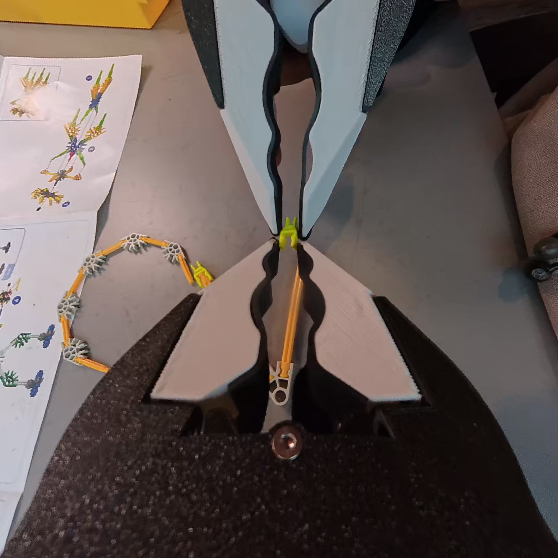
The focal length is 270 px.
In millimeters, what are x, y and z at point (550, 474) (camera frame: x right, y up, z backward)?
(134, -96, -128)

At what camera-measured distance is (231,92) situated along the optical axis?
0.389ft

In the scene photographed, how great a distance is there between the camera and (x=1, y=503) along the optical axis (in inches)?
6.63

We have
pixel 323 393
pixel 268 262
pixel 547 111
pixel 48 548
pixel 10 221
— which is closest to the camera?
pixel 48 548

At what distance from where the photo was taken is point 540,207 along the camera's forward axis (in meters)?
0.15

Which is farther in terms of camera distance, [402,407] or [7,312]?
[7,312]

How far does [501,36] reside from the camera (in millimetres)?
293

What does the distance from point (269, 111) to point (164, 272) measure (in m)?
0.13

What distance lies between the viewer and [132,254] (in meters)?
0.21

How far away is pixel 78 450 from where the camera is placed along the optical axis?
5.7 centimetres

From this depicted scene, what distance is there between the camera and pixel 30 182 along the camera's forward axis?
0.26 m

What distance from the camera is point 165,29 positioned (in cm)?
30.1

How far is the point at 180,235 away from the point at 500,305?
22.3 centimetres

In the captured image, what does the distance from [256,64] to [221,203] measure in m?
0.11

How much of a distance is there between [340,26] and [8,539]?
0.31 m

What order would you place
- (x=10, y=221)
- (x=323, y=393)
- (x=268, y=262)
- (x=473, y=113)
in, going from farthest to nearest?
(x=10, y=221)
(x=473, y=113)
(x=268, y=262)
(x=323, y=393)

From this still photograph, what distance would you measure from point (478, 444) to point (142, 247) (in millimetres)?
224

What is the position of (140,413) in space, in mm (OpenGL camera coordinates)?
(-31, -30, -63)

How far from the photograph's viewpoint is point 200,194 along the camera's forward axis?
22.0 centimetres

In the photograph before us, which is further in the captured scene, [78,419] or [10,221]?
[10,221]

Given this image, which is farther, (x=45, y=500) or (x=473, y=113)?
(x=473, y=113)

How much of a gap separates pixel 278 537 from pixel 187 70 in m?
0.35

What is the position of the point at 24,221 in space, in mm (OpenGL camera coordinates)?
(-215, 50, -237)
